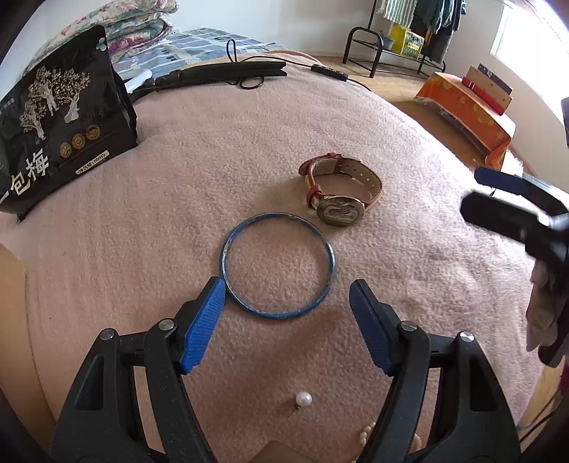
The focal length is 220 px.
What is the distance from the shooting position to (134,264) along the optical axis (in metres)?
0.120

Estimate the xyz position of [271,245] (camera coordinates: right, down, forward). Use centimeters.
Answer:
(-0.9, 1.3, 13.9)

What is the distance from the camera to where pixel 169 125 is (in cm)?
20.4

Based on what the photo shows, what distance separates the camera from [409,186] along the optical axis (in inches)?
7.27

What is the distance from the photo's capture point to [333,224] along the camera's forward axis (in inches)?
5.96

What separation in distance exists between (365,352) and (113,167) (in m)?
0.264

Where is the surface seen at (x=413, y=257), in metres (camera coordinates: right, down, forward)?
(0.096, 0.024, 0.144)

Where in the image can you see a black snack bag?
(60, 139)

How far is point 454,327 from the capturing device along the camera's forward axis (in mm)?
115

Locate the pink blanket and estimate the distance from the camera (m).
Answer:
[178,199], 0.151 m

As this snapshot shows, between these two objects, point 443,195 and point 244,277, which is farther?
point 443,195

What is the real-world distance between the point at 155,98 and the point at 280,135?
0.712 feet

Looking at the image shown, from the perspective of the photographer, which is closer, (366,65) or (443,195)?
(443,195)

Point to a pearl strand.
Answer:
(368,431)

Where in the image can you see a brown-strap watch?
[338,194]

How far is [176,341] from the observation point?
0.214ft

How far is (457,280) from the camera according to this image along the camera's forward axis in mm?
136

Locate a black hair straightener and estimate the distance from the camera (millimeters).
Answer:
(228, 71), 268 millimeters

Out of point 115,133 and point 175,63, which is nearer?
point 115,133

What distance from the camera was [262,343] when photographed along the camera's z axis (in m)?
0.106

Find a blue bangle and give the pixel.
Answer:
(277, 264)

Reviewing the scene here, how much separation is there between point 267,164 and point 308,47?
1.890 m

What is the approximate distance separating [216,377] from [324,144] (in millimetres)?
206
